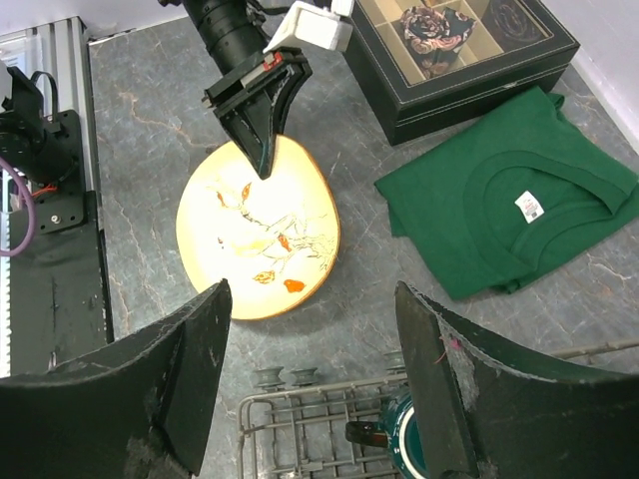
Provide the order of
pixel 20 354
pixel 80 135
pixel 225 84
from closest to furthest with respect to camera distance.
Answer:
1. pixel 225 84
2. pixel 20 354
3. pixel 80 135

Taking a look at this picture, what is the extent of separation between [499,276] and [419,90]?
23.8cm

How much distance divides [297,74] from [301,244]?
16.8 centimetres

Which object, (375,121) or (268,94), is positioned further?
(375,121)

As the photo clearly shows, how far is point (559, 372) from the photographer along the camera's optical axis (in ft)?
0.223

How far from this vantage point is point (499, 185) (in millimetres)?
475

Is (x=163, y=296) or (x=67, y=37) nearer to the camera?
(x=163, y=296)

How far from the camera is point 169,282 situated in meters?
0.482

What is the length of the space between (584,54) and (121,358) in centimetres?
71.5

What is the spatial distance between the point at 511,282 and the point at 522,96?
0.841ft

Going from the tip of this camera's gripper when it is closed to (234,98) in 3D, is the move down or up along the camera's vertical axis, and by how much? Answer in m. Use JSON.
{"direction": "up", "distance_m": 0.162}

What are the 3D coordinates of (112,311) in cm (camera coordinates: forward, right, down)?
(47.2, -25.1, 8.7)

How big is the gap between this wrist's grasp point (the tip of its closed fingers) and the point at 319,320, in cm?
31.2

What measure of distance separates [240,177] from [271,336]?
0.610 ft

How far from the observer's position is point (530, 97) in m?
0.511

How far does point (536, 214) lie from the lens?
0.465m

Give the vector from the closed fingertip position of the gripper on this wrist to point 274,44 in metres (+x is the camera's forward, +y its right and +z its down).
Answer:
(0.199, -0.037, -0.197)

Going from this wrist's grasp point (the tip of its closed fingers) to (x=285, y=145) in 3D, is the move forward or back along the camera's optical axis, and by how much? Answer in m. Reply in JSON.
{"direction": "forward", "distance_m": 0.261}

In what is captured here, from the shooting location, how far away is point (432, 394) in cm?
10.5

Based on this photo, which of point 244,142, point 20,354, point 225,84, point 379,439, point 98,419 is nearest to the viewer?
point 98,419

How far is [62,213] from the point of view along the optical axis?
1.687 ft

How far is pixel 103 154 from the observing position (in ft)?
1.841

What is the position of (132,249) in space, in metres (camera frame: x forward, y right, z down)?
(0.501, -0.240, 0.012)

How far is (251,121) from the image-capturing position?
0.406m

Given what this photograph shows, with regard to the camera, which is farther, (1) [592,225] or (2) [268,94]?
(1) [592,225]

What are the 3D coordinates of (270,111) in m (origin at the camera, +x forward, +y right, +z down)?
(0.390, -0.048, -0.130)

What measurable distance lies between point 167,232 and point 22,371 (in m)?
0.228
